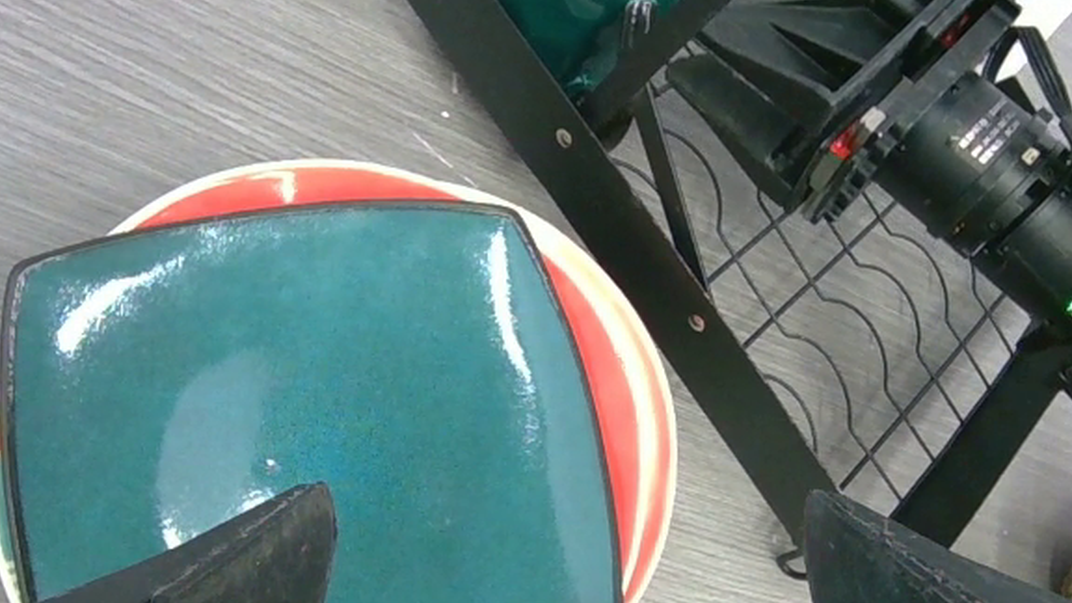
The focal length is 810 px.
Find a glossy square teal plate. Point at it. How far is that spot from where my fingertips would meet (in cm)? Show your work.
Where the fingertips would meet: pixel (563, 507), depth ≈ 14.9 cm
Glossy square teal plate: pixel (265, 350), depth ≈ 26.7 cm
Forward = object depth - fingertip depth = 26.7 - 14.9 = 11.8 cm
Right of the fingertips ≈ -10.2 cm
Down from the fingertips ≈ -3.7 cm
Straight-line distance = √(forward² + right² + down²) = √(11.8² + (-10.2)² + (-3.7)²) = 16.0 cm
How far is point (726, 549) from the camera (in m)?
0.402
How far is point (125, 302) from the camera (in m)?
0.254
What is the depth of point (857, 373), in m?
0.447
